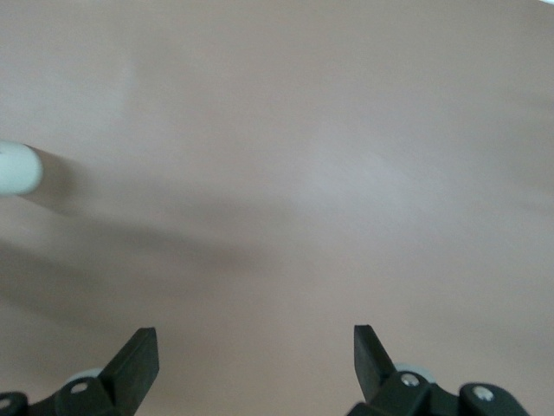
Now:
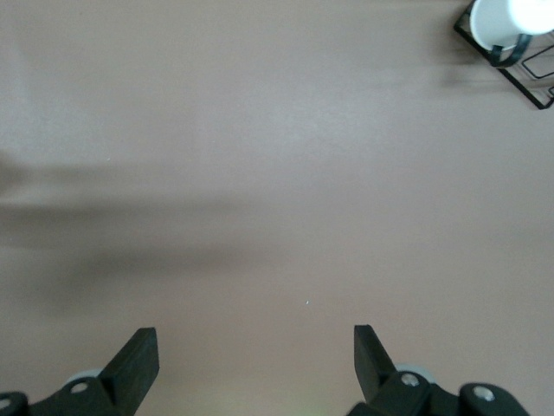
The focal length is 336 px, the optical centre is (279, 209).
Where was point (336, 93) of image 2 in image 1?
[471, 200]
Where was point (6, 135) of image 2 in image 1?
[84, 146]
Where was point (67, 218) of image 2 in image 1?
[116, 255]
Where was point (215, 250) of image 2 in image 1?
[273, 342]
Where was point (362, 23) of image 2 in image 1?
[525, 129]
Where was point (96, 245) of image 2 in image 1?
[138, 294]
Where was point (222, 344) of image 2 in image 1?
out of view
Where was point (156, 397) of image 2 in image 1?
out of view
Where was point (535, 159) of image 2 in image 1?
out of view
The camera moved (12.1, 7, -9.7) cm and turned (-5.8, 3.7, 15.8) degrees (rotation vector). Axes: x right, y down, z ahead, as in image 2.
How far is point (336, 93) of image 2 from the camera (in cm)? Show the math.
In image 1: (471, 200)
Lens distortion: small
With the camera's turn undone = (471, 200) rotated by (5.8, -3.7, -15.8) degrees = (432, 119)
Disparity in x = 432 - 336 = 96 px
Pixels from centre = 432 - 279 = 153 px
Depth = (focal length * move right - pixels from centre * move ahead) / disparity = (336 * 12.1 - 153 * (-9.7)) / 96 = (4065.6 - (-1484.1)) / 96 = 5549.7 / 96 = 57.8 cm
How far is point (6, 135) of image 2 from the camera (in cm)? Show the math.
In image 1: (84, 146)
Lens distortion: small
With the camera's turn undone = (84, 146) rotated by (5.8, -3.7, -15.8) degrees = (35, 170)
Disparity in y = 170 - 135 = 35 px
Pixels from centre = 170 - 209 = -39 px
Depth = (focal length * move down - pixels from centre * move ahead) / disparity = (336 * 7 - (-39) * (-9.7)) / 35 = (2352 - 378.3) / 35 = 1973.7 / 35 = 56.4 cm
